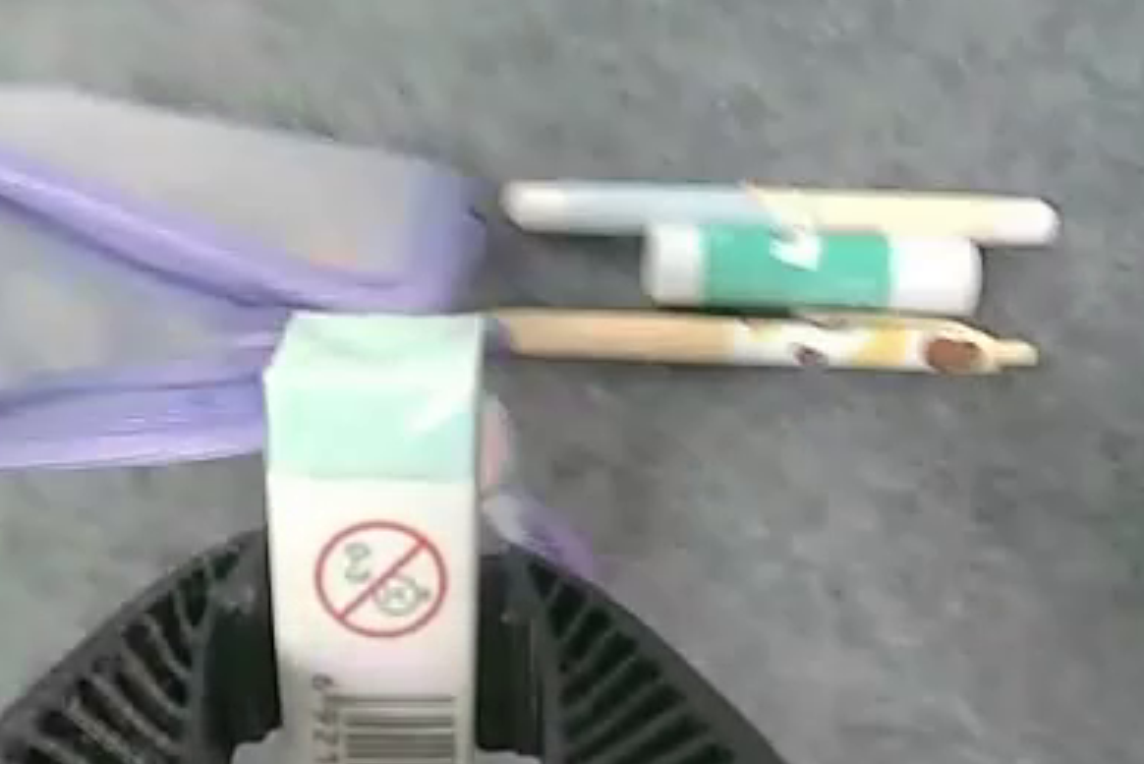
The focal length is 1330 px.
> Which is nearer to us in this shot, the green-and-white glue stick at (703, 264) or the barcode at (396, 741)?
The barcode.
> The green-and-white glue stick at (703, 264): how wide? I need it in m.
0.020 metres.
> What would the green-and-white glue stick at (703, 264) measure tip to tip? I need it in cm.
8.5 centimetres.
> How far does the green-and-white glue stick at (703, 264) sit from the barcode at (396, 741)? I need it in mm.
234 millimetres.
